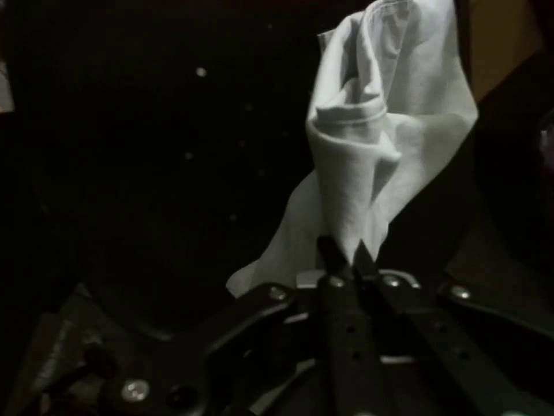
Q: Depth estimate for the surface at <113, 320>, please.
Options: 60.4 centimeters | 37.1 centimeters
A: 37.1 centimeters
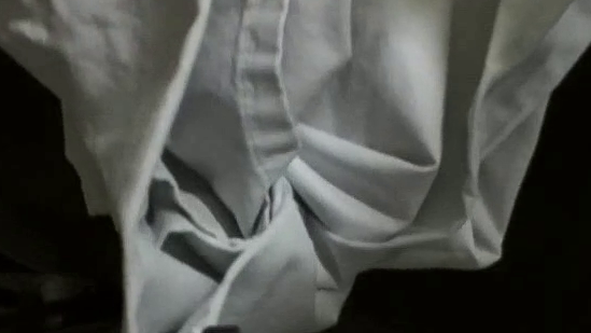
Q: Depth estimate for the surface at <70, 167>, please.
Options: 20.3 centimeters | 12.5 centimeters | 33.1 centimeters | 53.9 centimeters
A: 33.1 centimeters
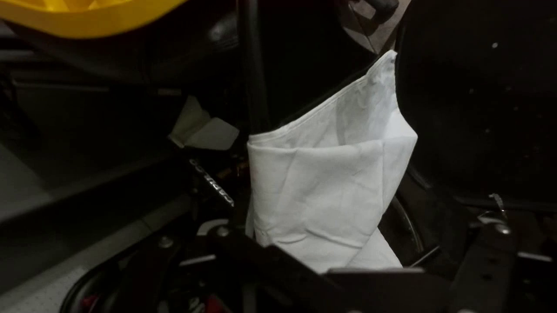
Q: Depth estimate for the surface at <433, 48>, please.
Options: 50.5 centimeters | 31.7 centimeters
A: 50.5 centimeters
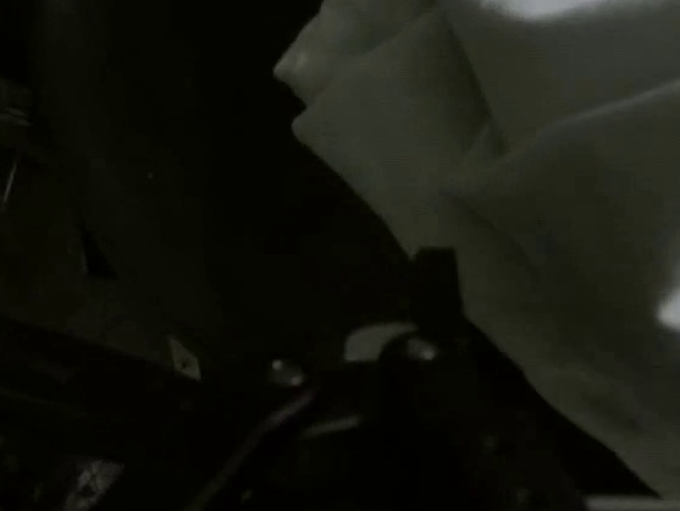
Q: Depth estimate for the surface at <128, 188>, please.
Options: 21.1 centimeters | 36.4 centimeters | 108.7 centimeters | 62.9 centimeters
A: 21.1 centimeters
